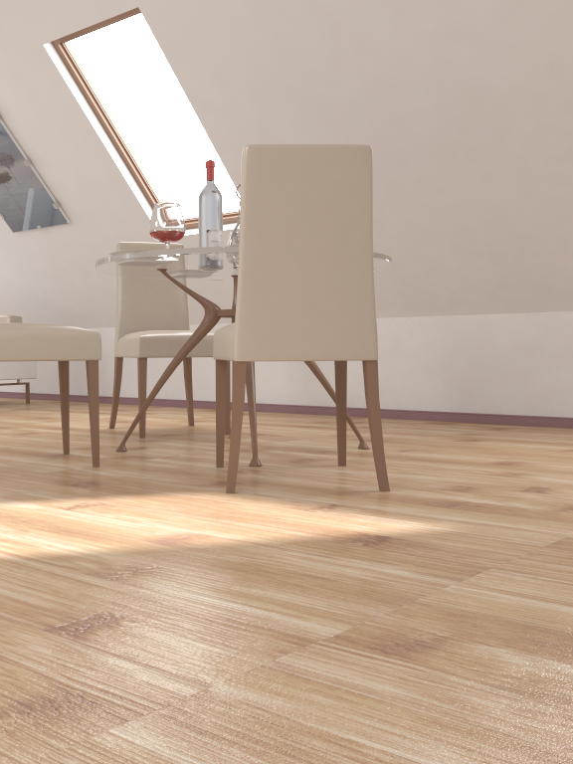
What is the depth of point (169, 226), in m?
3.182
